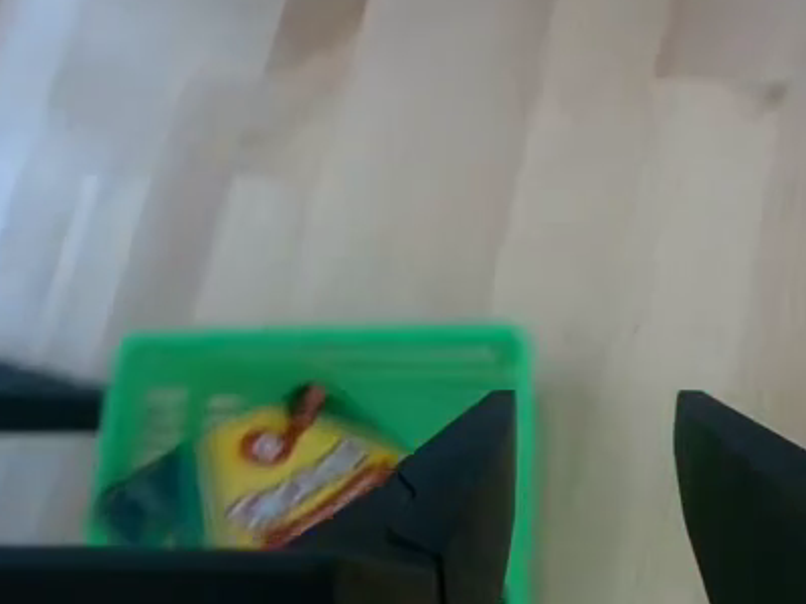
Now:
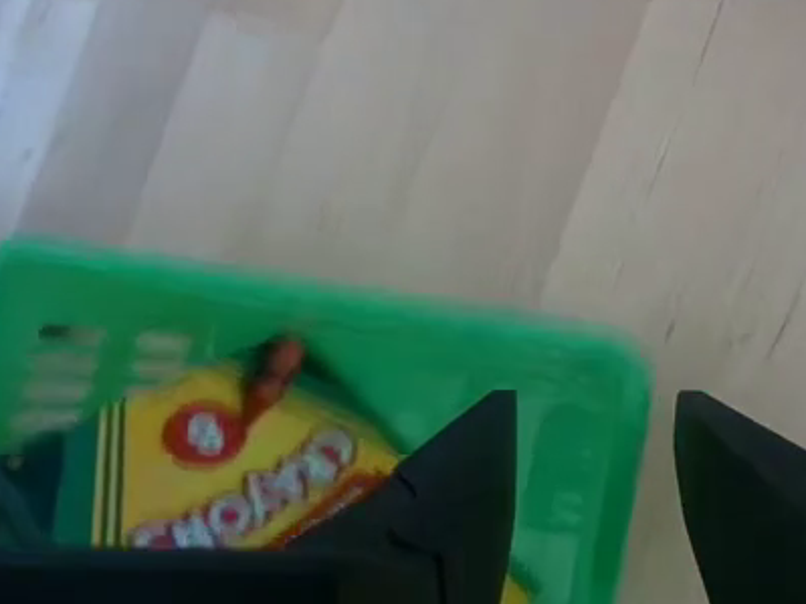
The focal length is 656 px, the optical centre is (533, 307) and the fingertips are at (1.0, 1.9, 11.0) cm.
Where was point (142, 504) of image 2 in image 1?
[231, 492]
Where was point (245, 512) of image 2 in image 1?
[296, 493]
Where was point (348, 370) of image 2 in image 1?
[355, 394]
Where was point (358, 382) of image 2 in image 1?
[362, 401]
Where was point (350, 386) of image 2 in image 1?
[358, 406]
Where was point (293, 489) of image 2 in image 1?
[328, 476]
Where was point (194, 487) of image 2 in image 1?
[264, 479]
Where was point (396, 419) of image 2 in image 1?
[392, 422]
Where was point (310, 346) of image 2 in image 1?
[330, 385]
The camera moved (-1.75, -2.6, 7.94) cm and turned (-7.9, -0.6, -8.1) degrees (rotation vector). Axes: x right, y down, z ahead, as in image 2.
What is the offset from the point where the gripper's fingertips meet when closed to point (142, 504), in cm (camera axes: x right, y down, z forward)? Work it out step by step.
In image 1: (231, 492)
Lens distortion: small
Corrected for the turn = (231, 492) rotated by (7.9, 0.6, 8.1) degrees = (230, 355)
Disparity in y = 355 − 504 = -149 px
Pixels from centre = 355 − 307 = 48 px
Depth = (focal length × move down − pixels from centre × move ahead) ÷ disparity = (656 × (-2.6) − 48 × 7.94) ÷ (-149) = (-1705.6 − 381.12) ÷ (-149) = -2086.72 ÷ (-149) = 14.0 cm
Right of the camera = (x − centre x) × depth ÷ focal length = (142 − 533) × 14.0 ÷ 656 = -8.3 cm
Down from the camera = (y − centre y) × depth ÷ focal length = (504 − 307) × 14.0 ÷ 656 = 4.2 cm
From the fingertips = (right, down, depth) − fingertips = (-8.3, 4.2, 14.0) − (1.0, 1.9, 11.0) = (-9.3, 2.3, 3.0) cm
If I closed now, would that point be between the fingertips? no
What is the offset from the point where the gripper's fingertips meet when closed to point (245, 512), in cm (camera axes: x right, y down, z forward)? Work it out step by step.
In image 1: (296, 493)
Lens distortion: small
Corrected for the turn = (296, 493) rotated by (7.9, 0.6, 8.1) degrees = (293, 365)
Disparity in y = 365 − 512 = -147 px
Pixels from centre = 365 − 307 = 58 px
Depth = (focal length × move down − pixels from centre × move ahead) ÷ disparity = (656 × (-2.6) − 58 × 7.94) ÷ (-147) = (-1705.6 − 460.52) ÷ (-147) = -2166.12 ÷ (-147) = 14.7 cm
Right of the camera = (x − centre x) × depth ÷ focal length = (245 − 533) × 14.7 ÷ 656 = -6.5 cm
Down from the camera = (y − centre y) × depth ÷ focal length = (512 − 307) × 14.7 ÷ 656 = 4.6 cm
From the fingertips = (right, down, depth) − fingertips = (-6.5, 4.6, 14.7) − (1.0, 1.9, 11.0) = (-7.5, 2.7, 3.7) cm
If I closed now, would that point be between the fingertips? no
